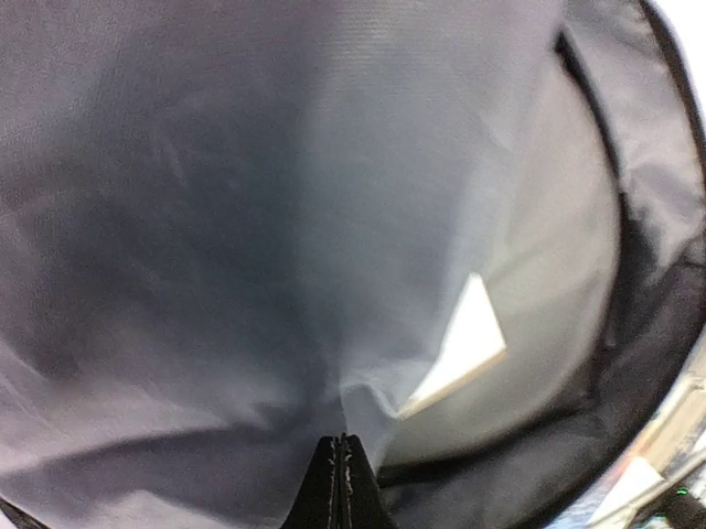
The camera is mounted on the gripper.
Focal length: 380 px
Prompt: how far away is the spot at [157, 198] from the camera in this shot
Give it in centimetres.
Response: approximately 11.4 centimetres

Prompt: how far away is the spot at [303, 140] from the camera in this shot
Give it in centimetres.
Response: approximately 11.8 centimetres

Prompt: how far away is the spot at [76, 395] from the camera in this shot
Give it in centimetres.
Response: approximately 11.8 centimetres

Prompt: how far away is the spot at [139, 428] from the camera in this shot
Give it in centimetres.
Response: approximately 12.7 centimetres

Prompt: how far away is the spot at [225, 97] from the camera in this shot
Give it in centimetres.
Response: approximately 11.1 centimetres

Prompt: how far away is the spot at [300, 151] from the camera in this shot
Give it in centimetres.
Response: approximately 11.9 centimetres

